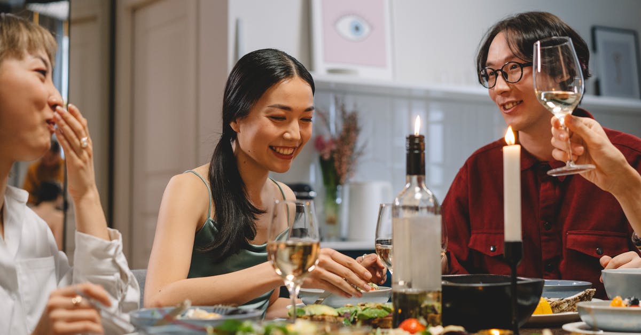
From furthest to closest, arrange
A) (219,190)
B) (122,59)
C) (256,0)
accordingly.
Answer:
1. (122,59)
2. (256,0)
3. (219,190)

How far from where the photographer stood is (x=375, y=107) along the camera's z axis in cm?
388

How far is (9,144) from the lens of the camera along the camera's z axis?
1091mm

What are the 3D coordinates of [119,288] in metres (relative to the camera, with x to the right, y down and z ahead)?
(-0.36, 0.22, 1.13)

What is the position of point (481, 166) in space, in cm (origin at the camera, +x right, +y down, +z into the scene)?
(55, 0, 215)

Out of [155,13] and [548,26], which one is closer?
[548,26]

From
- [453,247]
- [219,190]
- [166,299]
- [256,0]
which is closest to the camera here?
[166,299]

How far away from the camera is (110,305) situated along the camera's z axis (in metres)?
0.89

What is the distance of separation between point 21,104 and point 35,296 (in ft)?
1.23

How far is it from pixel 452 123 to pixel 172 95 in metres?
1.80

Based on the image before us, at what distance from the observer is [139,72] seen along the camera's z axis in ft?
13.7

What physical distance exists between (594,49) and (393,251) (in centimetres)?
418

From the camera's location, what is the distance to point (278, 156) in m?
1.76

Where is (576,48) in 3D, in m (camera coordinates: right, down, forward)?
(0.82, -0.38, 2.03)

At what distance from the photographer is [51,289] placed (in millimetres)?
1213

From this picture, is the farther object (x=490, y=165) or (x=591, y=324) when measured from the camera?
(x=490, y=165)

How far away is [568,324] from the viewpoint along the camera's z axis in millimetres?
1031

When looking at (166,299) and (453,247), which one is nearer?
(166,299)

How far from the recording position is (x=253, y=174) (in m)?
1.87

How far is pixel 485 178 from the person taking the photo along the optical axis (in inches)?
83.4

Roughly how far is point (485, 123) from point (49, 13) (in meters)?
2.89

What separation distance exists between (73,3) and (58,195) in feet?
4.14

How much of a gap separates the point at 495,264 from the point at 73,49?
3.23m
